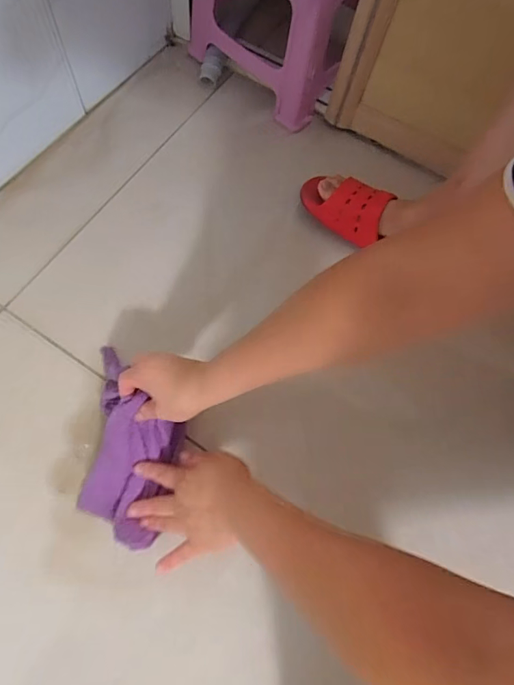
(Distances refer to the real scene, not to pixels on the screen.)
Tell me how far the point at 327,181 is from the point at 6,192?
537mm

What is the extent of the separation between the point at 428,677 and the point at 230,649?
1.065 feet

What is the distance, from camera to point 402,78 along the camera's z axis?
66.1 centimetres

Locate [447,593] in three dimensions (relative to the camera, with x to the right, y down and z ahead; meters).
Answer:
(0.115, 0.146, 0.300)

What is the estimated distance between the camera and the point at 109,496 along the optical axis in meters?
0.547

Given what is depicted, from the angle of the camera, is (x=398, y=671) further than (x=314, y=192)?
No

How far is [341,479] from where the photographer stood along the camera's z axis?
2.082 feet

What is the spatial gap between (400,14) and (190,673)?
863 millimetres

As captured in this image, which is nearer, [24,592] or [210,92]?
[24,592]

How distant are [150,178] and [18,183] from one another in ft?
0.747

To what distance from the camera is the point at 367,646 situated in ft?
0.989

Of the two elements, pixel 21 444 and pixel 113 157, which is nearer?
pixel 21 444

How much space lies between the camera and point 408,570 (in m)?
0.324

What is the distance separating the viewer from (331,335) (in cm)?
35.5

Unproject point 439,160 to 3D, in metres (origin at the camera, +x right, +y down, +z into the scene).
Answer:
(0.336, -0.342, 0.763)

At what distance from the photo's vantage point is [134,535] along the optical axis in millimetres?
544

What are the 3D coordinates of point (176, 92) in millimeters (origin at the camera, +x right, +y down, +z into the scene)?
(-168, -525, 823)

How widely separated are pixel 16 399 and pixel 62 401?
0.059 m

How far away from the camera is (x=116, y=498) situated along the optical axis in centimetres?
55.0

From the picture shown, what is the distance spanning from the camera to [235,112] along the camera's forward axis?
0.798 m

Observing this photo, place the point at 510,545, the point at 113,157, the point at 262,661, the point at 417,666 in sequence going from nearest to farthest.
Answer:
the point at 417,666, the point at 262,661, the point at 510,545, the point at 113,157

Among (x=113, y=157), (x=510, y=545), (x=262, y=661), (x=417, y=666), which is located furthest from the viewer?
(x=113, y=157)

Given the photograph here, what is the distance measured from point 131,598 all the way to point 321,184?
1.983ft
